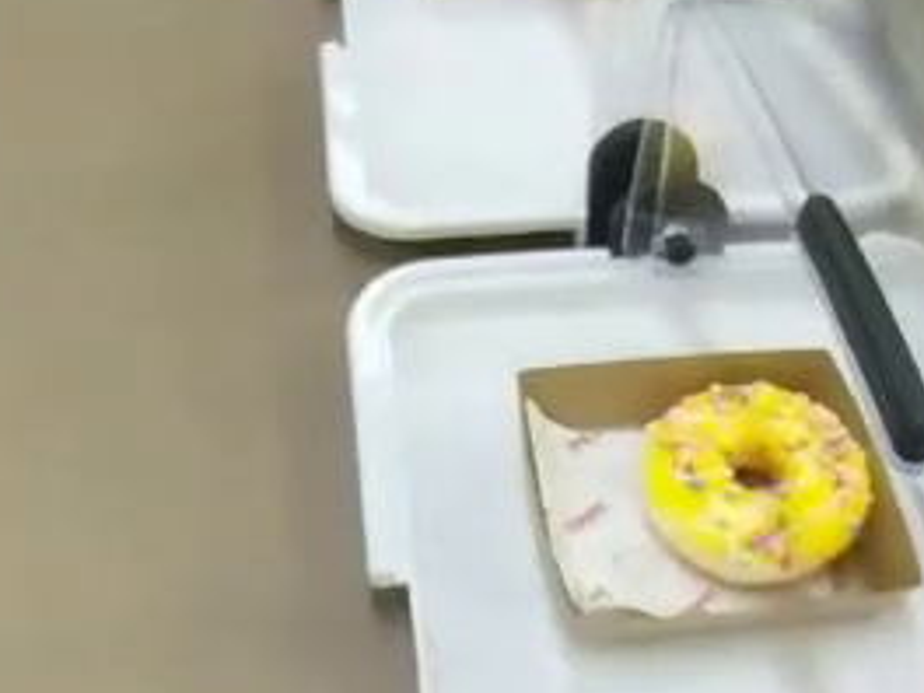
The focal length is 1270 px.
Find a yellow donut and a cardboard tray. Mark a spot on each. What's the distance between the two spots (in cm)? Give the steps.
Yellow donut: pixel (761, 491), depth ~ 48.8 cm
Cardboard tray: pixel (593, 393), depth ~ 53.7 cm
Gap across the image ~ 7.4 cm
Depth gap = 53.7 - 48.8 = 4.9 cm
Straight-line distance = sqrt(gap across the image**2 + depth gap**2) = sqrt(7.4**2 + 4.9**2) = 8.9 cm
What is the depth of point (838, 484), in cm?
48.5
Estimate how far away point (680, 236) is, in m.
0.56
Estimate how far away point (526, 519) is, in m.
0.52
